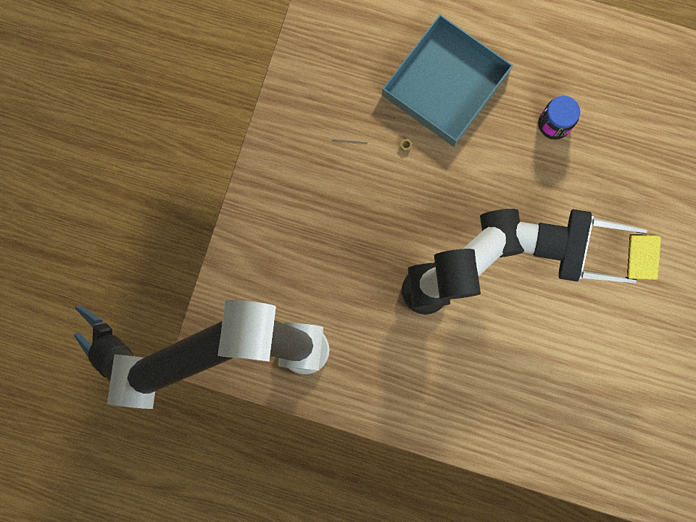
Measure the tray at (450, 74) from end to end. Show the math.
True size ≈ 23.9 cm
Endpoints: (417, 119), (476, 39)
Size in the image = √((476 − 417)² + (119 − 39)²) = 99 px
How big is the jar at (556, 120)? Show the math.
True size ≈ 10.2 cm
Endpoints: (545, 135), (573, 99)
Size in the image = √((573 − 545)² + (135 − 99)²) = 46 px
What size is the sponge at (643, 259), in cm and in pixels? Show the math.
True size ≈ 9.1 cm
Endpoints: (642, 278), (645, 234)
Size in the image = √((645 − 642)² + (278 − 234)²) = 44 px
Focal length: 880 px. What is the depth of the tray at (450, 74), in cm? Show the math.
Distance from the camera = focal length × true size ÷ size in the image = 880 × 23.9 ÷ 99 = 212.4 cm
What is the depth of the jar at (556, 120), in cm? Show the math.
Distance from the camera = focal length × true size ÷ size in the image = 880 × 10.2 ÷ 46 = 195.1 cm
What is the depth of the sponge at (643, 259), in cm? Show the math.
Distance from the camera = focal length × true size ÷ size in the image = 880 × 9.1 ÷ 44 = 182.0 cm
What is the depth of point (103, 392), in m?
2.81
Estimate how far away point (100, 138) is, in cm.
293.1
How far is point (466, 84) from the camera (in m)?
2.06
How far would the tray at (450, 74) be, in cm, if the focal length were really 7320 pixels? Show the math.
Distance from the camera = focal length × true size ÷ size in the image = 7320 × 23.9 ÷ 99 = 1767.2 cm
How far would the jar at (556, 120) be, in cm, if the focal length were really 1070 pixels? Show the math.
Distance from the camera = focal length × true size ÷ size in the image = 1070 × 10.2 ÷ 46 = 237.3 cm
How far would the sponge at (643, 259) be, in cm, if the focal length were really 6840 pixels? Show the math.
Distance from the camera = focal length × true size ÷ size in the image = 6840 × 9.1 ÷ 44 = 1414.6 cm
